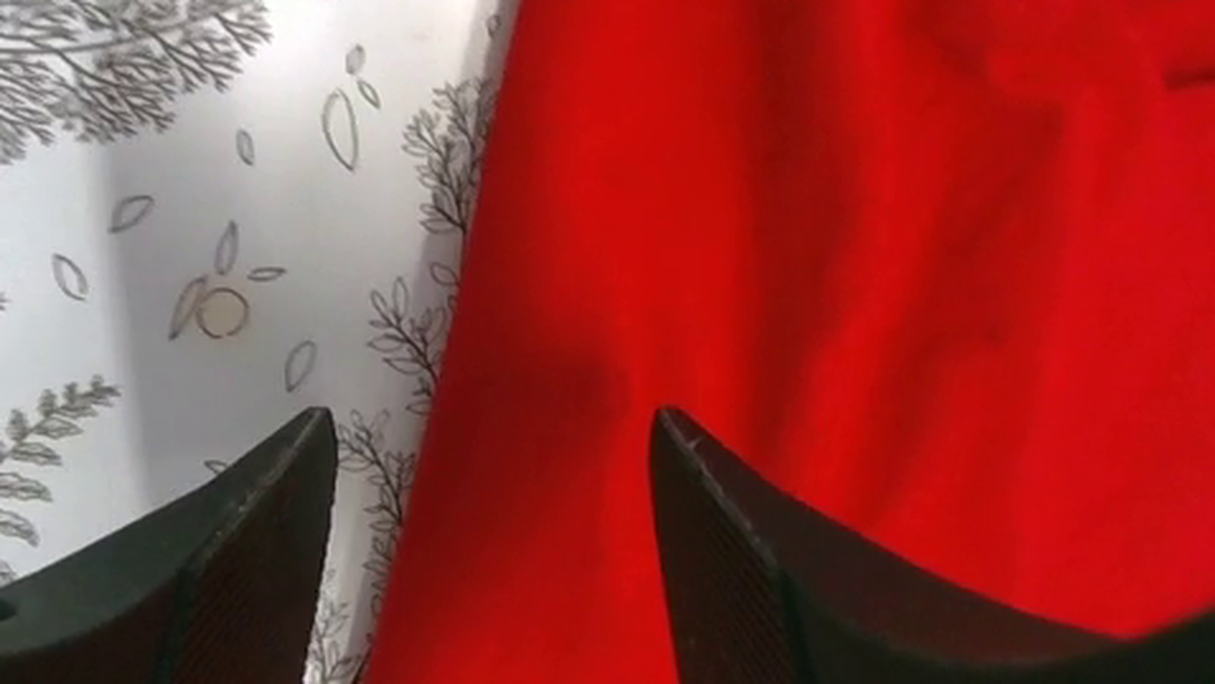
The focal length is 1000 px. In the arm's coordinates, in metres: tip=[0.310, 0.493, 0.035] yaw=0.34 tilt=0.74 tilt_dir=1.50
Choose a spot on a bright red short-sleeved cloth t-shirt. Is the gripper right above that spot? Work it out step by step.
Bright red short-sleeved cloth t-shirt: pixel (901, 146)
Spot straight below the gripper: (477, 415)
Offset right in the picture ≈ 0.073 m
Offset up in the picture ≈ 0.040 m
Picture right, in the arm's axes = (cos(yaw), sin(yaw)) = (cos(0.34), sin(0.34)) = (0.943, 0.333)
Picture up, in the arm's axes = (-sin(yaw), cos(yaw)) = (-0.333, 0.943)
Move = offset right * picture right + offset up * picture up = 0.073 * (0.943, 0.333) + 0.040 * (-0.333, 0.943) = (0.056, 0.062) m
Goal = tip + move = (0.310, 0.493) + (0.056, 0.062) = (0.366, 0.555) m
Length of the move = sqrt(0.056^2 + 0.062^2) = 0.084 m
Lined up (within 0.02 m)? 0.084 >= 0.02, so no
